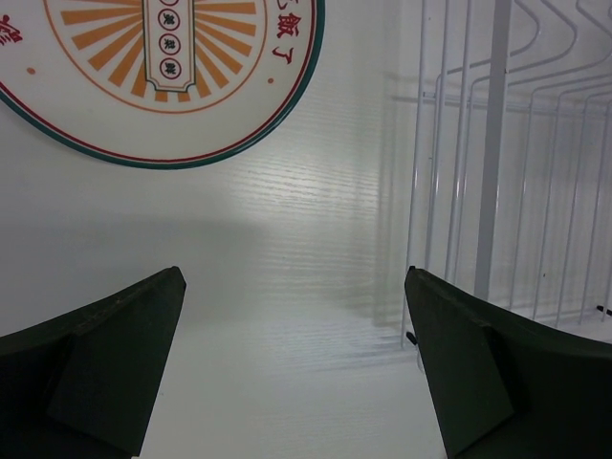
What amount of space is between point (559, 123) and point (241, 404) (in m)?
0.36

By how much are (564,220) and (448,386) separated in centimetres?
32.5

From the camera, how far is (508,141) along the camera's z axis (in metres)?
0.32

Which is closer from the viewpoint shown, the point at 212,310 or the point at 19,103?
the point at 19,103

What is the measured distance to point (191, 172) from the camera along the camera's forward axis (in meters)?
0.25

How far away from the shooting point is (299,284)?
11.06 inches

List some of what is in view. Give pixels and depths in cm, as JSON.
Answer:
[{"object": "orange sunburst plate", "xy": [172, 76], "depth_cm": 23.0}]

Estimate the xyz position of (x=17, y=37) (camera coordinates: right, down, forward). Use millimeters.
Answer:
(-157, -103, 200)

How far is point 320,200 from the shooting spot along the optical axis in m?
0.28

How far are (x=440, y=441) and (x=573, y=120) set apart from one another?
1.057 feet

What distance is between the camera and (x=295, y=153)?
266 millimetres

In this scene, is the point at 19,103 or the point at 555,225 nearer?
the point at 19,103

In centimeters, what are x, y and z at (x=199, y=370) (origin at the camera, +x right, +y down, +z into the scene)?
(-7.9, 10.0, 26.6)

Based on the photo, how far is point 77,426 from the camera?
83 mm

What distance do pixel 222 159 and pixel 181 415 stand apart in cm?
18.4

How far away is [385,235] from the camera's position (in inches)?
11.74

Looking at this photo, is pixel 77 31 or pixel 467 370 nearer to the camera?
pixel 467 370

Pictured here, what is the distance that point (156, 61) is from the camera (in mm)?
226
